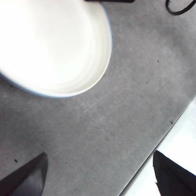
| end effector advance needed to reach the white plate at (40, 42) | 23.8 cm |
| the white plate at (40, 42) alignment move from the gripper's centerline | left by 9.9 cm / up by 5.4 cm |
